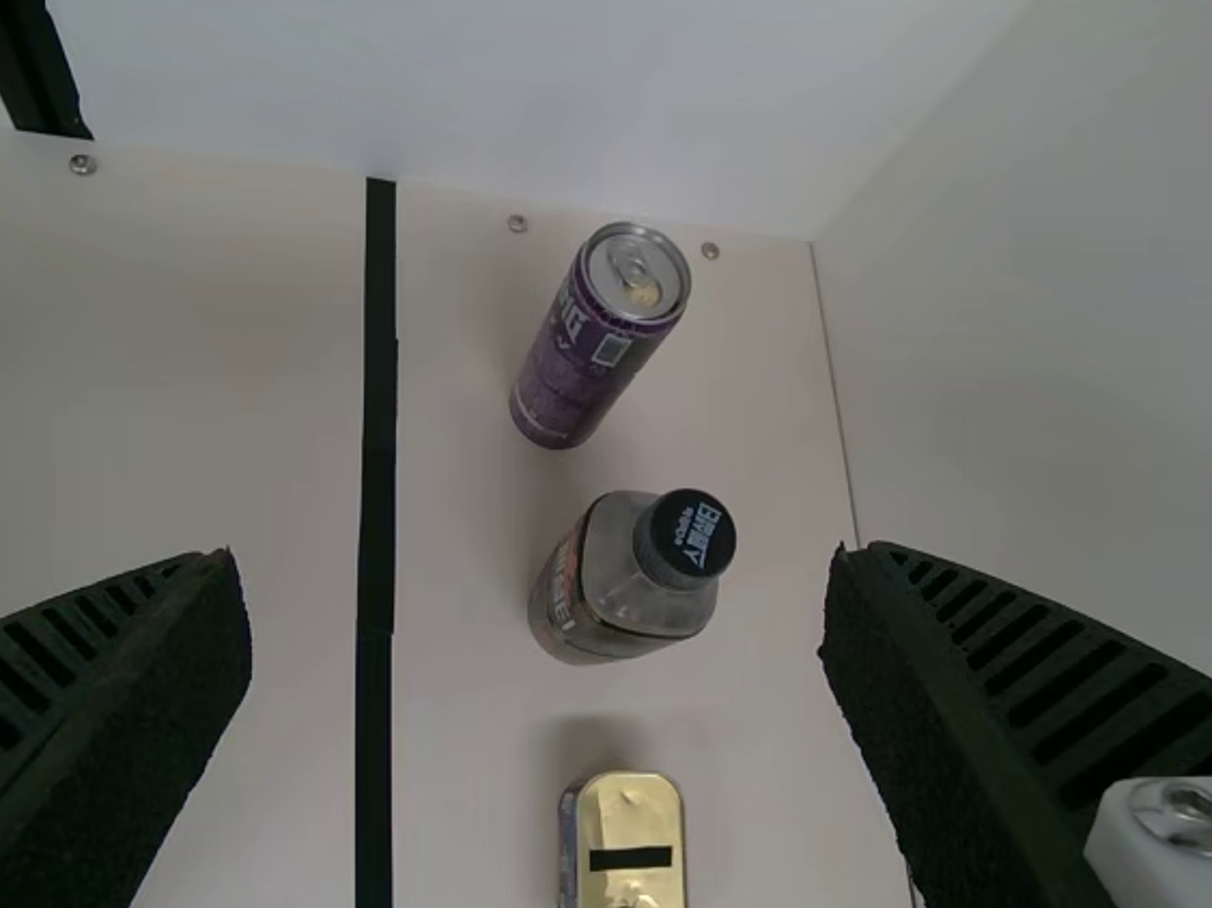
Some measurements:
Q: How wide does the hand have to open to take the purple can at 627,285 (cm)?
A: About 5.1 cm
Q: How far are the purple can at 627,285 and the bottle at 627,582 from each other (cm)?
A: About 13.7 cm
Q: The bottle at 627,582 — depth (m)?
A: About 0.360 m
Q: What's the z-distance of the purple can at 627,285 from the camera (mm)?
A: About 389 mm
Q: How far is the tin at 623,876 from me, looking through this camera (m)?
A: About 0.409 m
